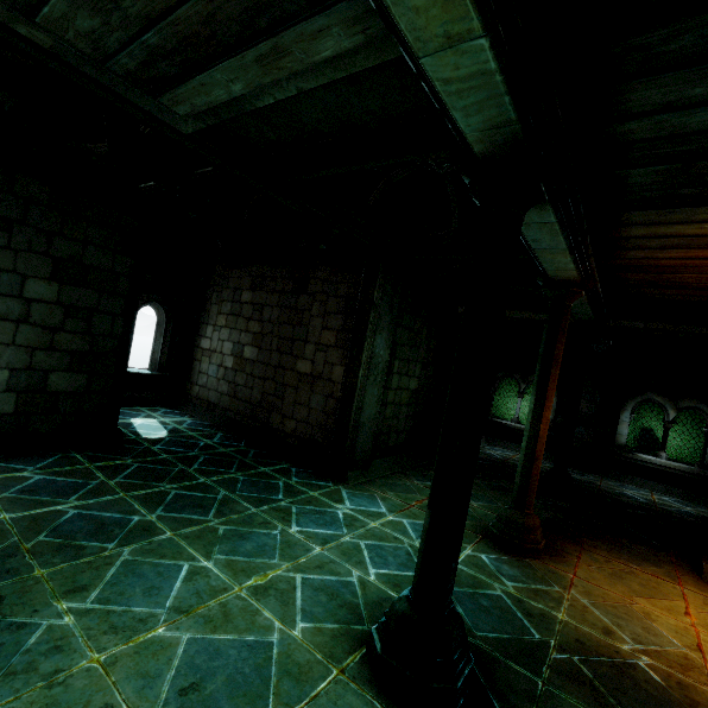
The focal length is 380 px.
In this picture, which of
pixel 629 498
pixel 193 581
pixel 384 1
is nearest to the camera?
pixel 384 1

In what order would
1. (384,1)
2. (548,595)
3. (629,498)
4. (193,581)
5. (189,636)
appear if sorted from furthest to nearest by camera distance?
(629,498)
(548,595)
(193,581)
(189,636)
(384,1)

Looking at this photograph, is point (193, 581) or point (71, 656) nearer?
point (71, 656)

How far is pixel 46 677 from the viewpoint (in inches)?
95.5

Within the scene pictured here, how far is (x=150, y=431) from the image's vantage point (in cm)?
809

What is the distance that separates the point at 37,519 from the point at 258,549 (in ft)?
8.05

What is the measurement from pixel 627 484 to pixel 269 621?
42.0ft

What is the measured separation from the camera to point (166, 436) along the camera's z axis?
798 centimetres

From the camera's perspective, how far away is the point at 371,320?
24.5ft

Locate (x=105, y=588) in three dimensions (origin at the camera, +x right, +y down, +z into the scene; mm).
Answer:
(-2215, 2086, 3309)

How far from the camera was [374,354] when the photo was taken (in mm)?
7549

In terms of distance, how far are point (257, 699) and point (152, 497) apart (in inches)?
133

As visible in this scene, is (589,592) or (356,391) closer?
(589,592)

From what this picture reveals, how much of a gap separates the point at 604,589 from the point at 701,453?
9456 mm

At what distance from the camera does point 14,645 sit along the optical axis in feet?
8.54

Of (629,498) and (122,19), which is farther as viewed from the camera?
(629,498)

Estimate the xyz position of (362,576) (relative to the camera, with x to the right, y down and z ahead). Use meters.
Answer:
(0.09, 2.51, 4.25)

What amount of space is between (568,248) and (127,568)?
18.8 feet

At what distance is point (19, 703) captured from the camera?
7.34 feet

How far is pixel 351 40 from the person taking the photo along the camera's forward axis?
2395 mm

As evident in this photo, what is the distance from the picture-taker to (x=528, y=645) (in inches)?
144

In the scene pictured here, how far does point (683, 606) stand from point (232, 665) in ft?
18.7

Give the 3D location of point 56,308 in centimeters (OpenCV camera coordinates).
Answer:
(-475, -72, 597)
